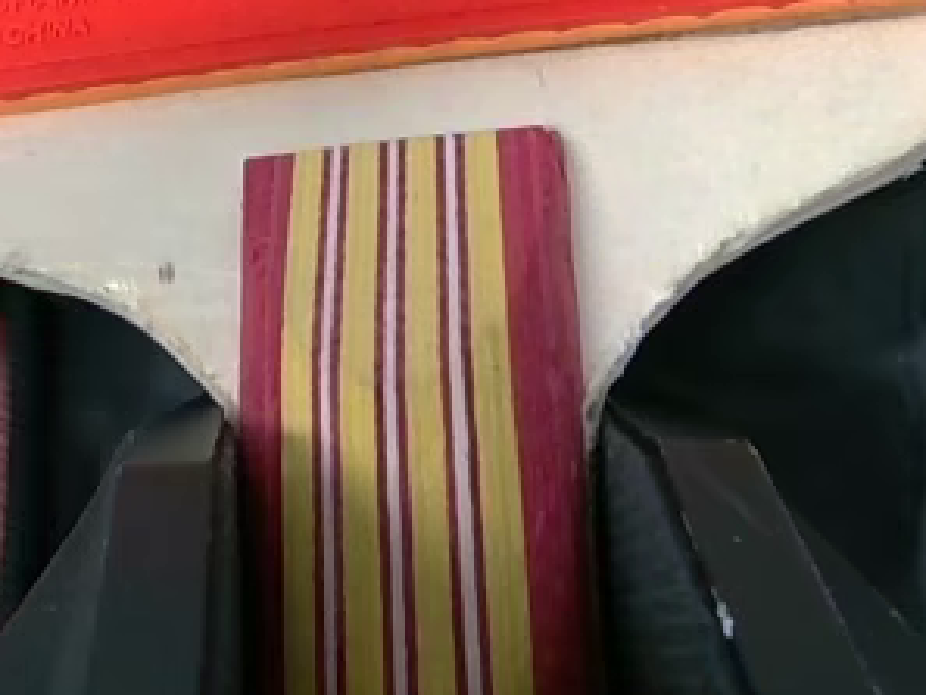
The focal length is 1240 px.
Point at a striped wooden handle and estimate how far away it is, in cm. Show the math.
Position in the image: (409, 472)
Endpoints: (257, 607), (587, 586)
Apparent size = sqrt((587 - 257)**2 + (607 - 586)**2) = 331 px
Actual size ~ 2.1 cm
Depth = focal length * actual size / apparent size = 1240 * 2.1 / 331 = 7.9 cm
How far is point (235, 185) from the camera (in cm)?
10.2
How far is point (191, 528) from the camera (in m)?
0.07
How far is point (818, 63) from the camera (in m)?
0.10
